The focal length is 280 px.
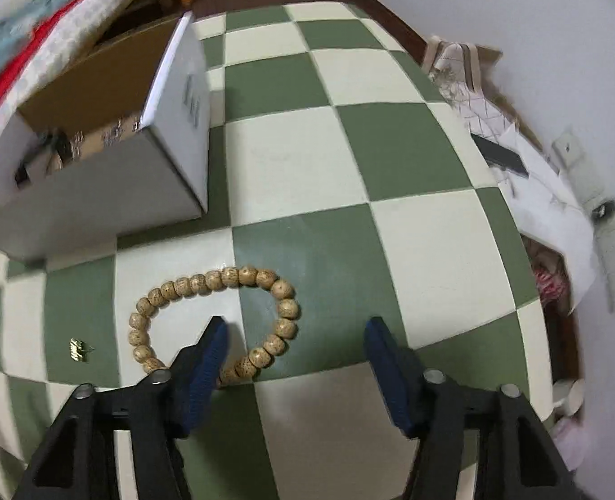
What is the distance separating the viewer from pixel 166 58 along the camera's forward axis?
0.306 ft

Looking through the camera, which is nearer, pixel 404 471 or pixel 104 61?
pixel 404 471

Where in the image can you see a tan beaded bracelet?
(226, 287)

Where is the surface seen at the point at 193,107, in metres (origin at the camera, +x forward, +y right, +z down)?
(0.128, -0.062, -0.078)

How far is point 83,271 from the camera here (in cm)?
13.2

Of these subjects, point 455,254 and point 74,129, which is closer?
point 455,254

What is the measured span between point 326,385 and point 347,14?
1.172ft

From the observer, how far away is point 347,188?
149 millimetres

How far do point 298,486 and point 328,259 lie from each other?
116 millimetres

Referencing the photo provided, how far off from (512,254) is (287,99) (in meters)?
0.181

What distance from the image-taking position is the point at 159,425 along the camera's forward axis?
49 mm

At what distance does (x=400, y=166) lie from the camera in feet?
0.508

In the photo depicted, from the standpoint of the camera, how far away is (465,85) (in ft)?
1.714

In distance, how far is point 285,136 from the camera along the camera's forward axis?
16.2 centimetres

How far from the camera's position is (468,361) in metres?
0.117

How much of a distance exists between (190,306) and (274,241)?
0.175ft

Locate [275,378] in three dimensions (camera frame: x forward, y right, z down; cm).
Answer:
(11.6, -1.4, 5.8)

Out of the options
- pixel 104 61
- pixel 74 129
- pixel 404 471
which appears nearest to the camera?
pixel 404 471
